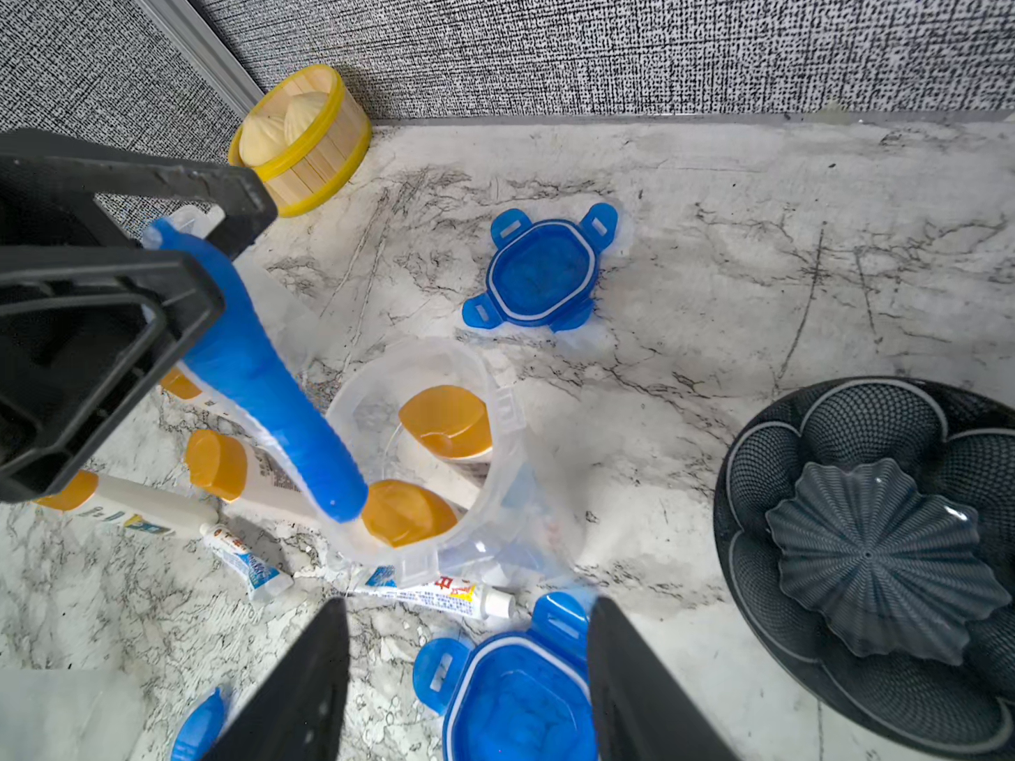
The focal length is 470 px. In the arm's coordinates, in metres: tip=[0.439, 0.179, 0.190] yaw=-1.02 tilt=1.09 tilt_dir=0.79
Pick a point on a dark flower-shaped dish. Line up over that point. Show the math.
Dark flower-shaped dish: pixel (940, 570)
Where the gripper would land: (621, 664)
Gap right in the picture ~ 0.130 m
Gap up in the picture ~ 0.029 m
Picture right, in the arm's axes = (cos(yaw), sin(yaw)) = (cos(-1.02), sin(-1.02)) = (0.523, -0.852)
Picture up, in the arm's axes = (-sin(yaw), cos(yaw)) = (0.852, 0.523)
Move = gap right * picture right + gap up * picture up = 0.130 * (0.523, -0.852) + 0.029 * (0.852, 0.523) = (0.093, -0.096) m
Target = tip + move = (0.439, 0.179) + (0.093, -0.096) = (0.532, 0.083) m
Length of the move = sqrt(0.093**2 + (-0.096)**2) = 0.134 m
Lined up already (within 0.02 m)? 0.134 >= 0.02, so no
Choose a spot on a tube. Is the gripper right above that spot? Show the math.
Tube: pixel (265, 581)
Where the gripper would land: (621, 664)
Gap right in the picture ~ -0.234 m
Gap up in the picture ~ 0.047 m
Picture right, in the arm's axes = (cos(yaw), sin(yaw)) = (cos(-1.02), sin(-1.02)) = (0.523, -0.852)
Picture up, in the arm's axes = (-sin(yaw), cos(yaw)) = (0.852, 0.523)
Move = gap right * picture right + gap up * picture up = -0.234 * (0.523, -0.852) + 0.047 * (0.852, 0.523) = (-0.082, 0.224) m
Target = tip + move = (0.439, 0.179) + (-0.082, 0.224) = (0.357, 0.403) m
Length of the move = sqrt((-0.082)**2 + 0.224**2) = 0.239 m
Lined up (within 0.02 m)? 0.239 >= 0.02, so no
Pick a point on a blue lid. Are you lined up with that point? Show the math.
Blue lid: pixel (544, 264)
Where the gripper would land: (621, 664)
Gap right in the picture ~ -0.015 m
Gap up in the picture ~ 0.244 m
Picture right, in the arm's axes = (cos(yaw), sin(yaw)) = (cos(-1.02), sin(-1.02)) = (0.523, -0.852)
Picture up, in the arm's axes = (-sin(yaw), cos(yaw)) = (0.852, 0.523)
Move = gap right * picture right + gap up * picture up = -0.015 * (0.523, -0.852) + 0.244 * (0.852, 0.523) = (0.200, 0.140) m
Target = tip + move = (0.439, 0.179) + (0.200, 0.140) = (0.639, 0.319) m
Length of the move = sqrt(0.200**2 + 0.140**2) = 0.244 m
Lined up (within 0.02 m)? 0.244 >= 0.02, so no
